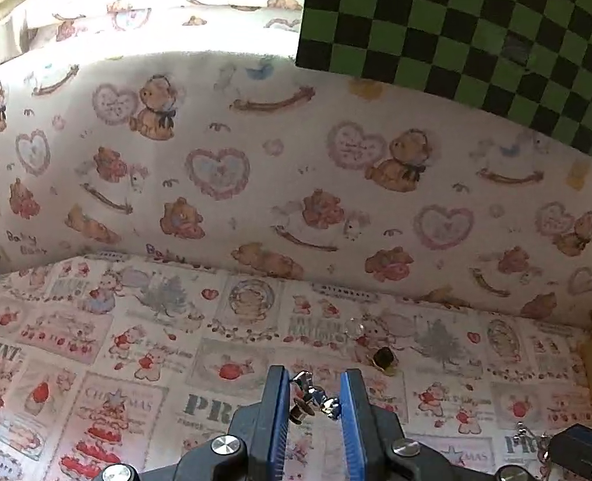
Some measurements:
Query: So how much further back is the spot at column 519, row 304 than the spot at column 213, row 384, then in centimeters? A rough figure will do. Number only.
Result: 6
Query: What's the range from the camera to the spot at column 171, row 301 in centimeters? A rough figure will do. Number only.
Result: 21
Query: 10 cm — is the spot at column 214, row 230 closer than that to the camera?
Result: No.
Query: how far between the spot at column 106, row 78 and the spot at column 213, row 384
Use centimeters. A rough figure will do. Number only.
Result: 17
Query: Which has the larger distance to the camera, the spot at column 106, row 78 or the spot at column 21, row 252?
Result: spot at column 21, row 252
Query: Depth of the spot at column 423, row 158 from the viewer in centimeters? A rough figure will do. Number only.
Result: 17
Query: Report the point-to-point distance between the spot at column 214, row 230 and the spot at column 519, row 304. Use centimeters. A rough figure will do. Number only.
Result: 22
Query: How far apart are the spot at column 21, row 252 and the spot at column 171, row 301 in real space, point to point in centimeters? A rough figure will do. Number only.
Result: 16
